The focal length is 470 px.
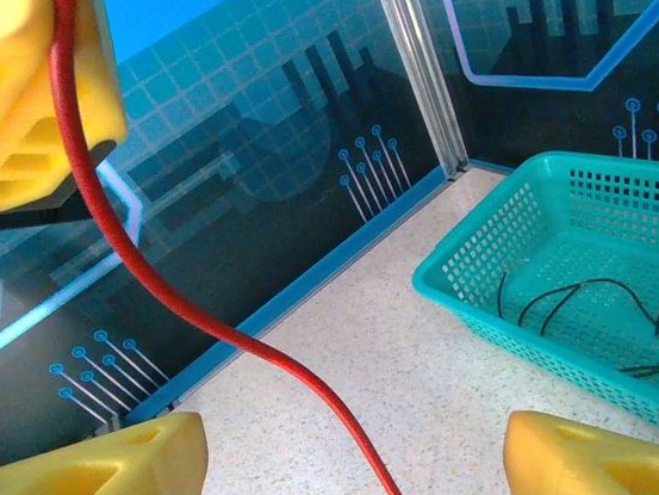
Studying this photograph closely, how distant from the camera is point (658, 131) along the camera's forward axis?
52.9cm

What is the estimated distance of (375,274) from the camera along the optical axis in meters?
0.713

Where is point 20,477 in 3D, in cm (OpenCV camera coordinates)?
(-4.5, 3.3, 6.8)

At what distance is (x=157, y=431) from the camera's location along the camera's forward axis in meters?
0.082

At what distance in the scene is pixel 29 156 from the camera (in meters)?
0.093

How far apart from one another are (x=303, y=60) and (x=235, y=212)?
0.813 ft

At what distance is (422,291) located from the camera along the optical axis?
1.595ft

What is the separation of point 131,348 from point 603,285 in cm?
65.1

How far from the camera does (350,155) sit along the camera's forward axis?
2.575 ft

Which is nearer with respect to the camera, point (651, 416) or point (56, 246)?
point (651, 416)

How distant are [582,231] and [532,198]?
76mm

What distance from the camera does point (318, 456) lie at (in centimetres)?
51.5

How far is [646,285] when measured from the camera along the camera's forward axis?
1.593 feet

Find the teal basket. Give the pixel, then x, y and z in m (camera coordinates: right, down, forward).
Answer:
(477, 284), at (0.176, 0.044, 0.549)

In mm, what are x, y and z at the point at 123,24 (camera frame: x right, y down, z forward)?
(-249, -269, 578)

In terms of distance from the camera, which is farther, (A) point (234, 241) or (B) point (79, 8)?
(A) point (234, 241)

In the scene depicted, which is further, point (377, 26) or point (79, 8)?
point (377, 26)

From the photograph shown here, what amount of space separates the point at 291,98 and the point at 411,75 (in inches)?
8.61
